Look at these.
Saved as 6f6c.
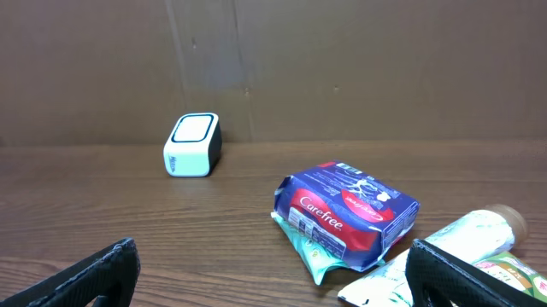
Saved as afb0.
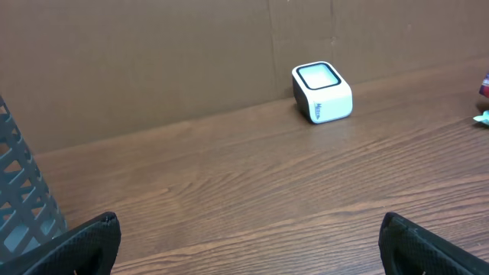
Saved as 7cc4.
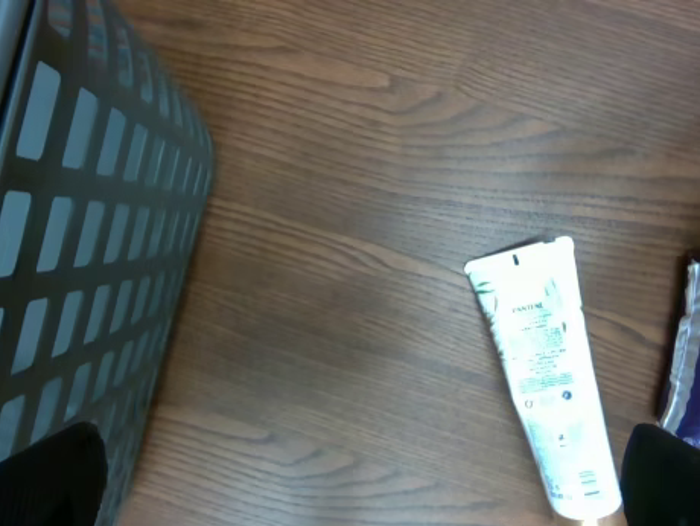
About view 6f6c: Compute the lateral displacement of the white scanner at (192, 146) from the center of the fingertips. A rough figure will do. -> 148 mm left.
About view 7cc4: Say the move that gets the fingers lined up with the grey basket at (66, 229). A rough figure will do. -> 100 mm left and 11 mm up.
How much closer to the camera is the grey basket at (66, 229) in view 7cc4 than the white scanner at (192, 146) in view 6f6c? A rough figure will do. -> 342 mm.
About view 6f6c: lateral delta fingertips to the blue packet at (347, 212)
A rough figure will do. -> 74 mm right.
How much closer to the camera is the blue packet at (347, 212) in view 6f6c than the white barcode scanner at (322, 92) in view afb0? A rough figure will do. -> 202 mm.
